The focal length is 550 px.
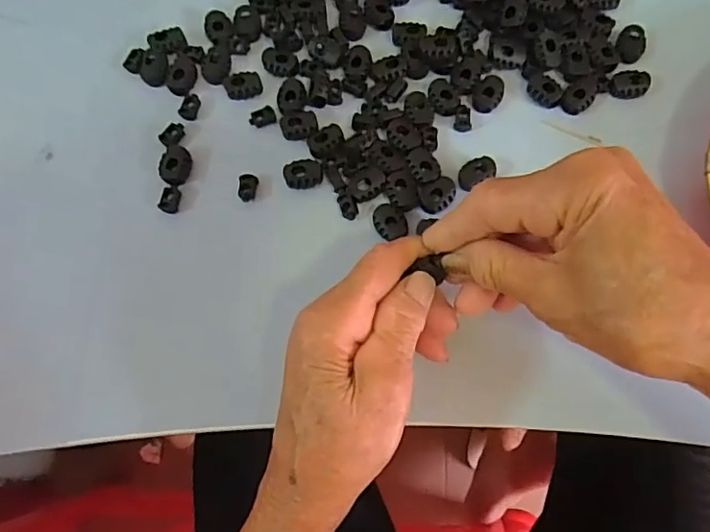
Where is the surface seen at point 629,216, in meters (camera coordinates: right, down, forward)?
(0.092, -0.017, 0.179)

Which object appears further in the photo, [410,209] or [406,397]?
[410,209]

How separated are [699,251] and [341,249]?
0.175 meters

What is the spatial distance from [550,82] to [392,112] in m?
0.095

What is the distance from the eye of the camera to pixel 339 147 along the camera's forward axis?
0.316m

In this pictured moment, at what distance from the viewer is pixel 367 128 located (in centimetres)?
32.0

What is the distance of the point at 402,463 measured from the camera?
3.207 feet

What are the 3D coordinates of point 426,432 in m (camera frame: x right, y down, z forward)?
(0.125, 0.292, 0.959)

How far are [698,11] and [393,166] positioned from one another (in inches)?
8.56

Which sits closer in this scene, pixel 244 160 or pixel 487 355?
pixel 487 355

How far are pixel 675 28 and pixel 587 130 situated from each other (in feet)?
0.297

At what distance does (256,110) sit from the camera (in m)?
0.330

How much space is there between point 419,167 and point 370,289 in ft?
0.331

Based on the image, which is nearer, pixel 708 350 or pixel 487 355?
pixel 708 350

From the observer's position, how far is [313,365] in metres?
0.229

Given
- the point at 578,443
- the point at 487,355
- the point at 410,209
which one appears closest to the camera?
the point at 487,355

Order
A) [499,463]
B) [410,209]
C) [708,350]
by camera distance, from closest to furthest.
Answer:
[708,350]
[410,209]
[499,463]

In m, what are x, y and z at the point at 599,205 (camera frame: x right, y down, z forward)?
(0.083, -0.020, 0.182)

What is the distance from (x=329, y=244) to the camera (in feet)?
0.997

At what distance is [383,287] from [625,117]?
0.190 m

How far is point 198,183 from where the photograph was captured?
1.060 feet

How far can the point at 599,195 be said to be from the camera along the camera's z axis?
7.16 inches

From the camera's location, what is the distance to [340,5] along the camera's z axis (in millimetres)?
350
